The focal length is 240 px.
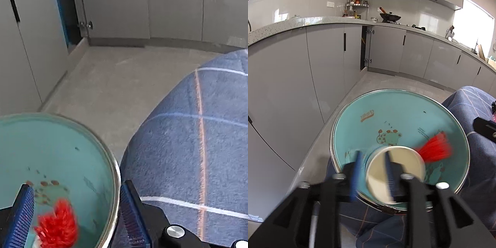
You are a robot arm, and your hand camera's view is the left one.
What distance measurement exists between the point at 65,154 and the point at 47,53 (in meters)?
0.981

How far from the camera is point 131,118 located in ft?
3.794

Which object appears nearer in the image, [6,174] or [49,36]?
[6,174]

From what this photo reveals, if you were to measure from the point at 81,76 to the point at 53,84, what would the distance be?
0.253 meters

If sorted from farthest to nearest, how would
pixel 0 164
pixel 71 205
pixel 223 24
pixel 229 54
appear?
pixel 223 24, pixel 71 205, pixel 229 54, pixel 0 164

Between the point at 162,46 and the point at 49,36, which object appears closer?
the point at 49,36

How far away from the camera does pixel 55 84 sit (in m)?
1.258

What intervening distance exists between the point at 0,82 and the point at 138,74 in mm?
852

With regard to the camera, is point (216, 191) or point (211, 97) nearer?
point (216, 191)

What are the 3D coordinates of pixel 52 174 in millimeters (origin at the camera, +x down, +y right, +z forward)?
(70, -97, 313)

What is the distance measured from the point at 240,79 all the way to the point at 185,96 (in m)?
0.085

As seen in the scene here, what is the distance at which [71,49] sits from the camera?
1542mm

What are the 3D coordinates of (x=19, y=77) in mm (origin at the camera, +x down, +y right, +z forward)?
(-198, -425, 910)

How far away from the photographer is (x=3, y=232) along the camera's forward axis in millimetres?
73

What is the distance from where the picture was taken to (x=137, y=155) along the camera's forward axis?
0.644 ft

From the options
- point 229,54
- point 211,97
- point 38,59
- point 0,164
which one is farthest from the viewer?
point 38,59

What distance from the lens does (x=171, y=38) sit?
1.622m

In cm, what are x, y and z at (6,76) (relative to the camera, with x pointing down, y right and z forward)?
(-18.7, -44.3, 82.2)

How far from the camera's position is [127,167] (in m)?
0.193

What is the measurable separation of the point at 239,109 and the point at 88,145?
15.9 cm

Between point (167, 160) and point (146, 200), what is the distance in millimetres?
38

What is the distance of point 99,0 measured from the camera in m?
1.498

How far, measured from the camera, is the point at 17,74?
0.895 meters
